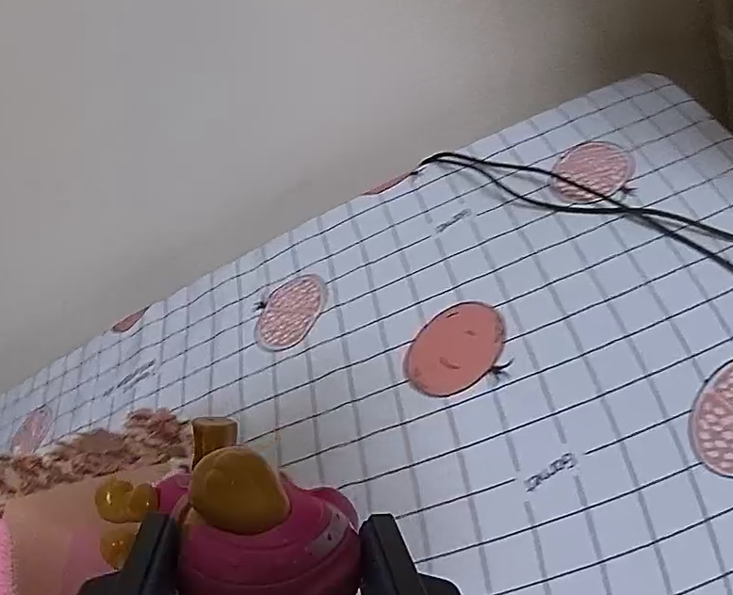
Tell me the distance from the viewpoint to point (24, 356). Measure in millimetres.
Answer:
621 millimetres
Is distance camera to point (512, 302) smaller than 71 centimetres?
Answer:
yes
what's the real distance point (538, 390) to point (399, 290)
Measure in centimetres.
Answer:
13.4 centimetres
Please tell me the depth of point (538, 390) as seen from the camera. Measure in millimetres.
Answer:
319 millimetres
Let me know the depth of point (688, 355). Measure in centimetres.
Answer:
28.9 centimetres
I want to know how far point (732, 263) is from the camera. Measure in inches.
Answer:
12.2 inches
